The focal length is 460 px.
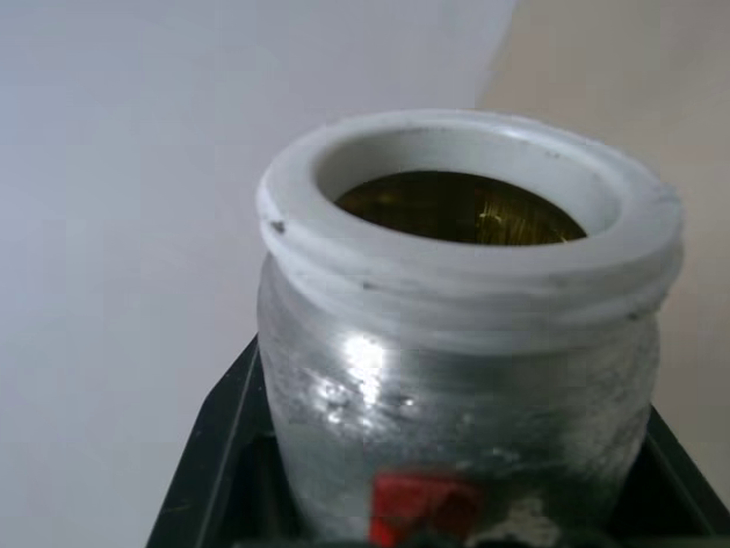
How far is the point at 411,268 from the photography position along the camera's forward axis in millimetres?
64

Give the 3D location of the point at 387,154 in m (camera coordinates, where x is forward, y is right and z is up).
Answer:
(0.065, 0.003, 0.017)

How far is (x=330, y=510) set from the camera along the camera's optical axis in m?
0.06

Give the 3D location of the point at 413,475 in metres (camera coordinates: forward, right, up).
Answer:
(0.061, 0.007, -0.027)

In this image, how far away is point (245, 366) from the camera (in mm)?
69

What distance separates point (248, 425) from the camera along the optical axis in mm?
61

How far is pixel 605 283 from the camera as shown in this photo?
0.07 meters

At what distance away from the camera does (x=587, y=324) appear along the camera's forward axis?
6.7 cm

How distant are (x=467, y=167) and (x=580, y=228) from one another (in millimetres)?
18

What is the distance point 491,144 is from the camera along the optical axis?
6.6cm

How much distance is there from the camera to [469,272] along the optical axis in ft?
0.21

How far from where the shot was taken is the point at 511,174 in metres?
0.07

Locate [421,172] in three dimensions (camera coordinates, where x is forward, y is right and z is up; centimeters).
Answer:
(6.7, 0.8, 1.5)
